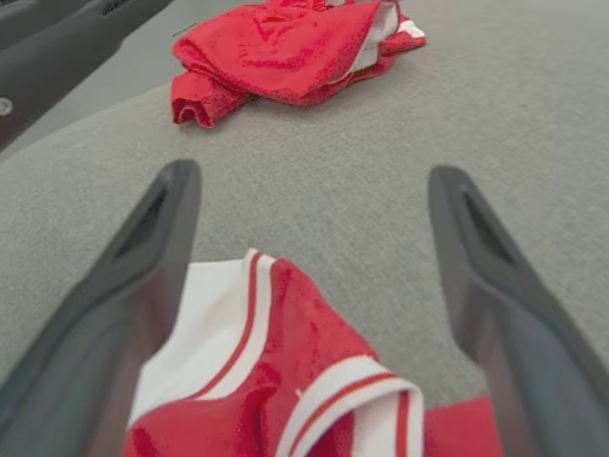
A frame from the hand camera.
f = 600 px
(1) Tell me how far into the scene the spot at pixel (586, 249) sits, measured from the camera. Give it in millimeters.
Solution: Close to 250 millimeters.
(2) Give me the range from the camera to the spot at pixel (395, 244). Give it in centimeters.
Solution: Maybe 27.4 centimeters.
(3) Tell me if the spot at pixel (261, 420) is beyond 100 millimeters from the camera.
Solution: yes
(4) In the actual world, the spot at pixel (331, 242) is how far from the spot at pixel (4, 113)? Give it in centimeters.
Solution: About 15.9 centimeters, straight-line.
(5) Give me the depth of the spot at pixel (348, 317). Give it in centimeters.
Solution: Roughly 24.9 centimeters.
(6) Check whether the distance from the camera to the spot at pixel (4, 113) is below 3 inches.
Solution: no
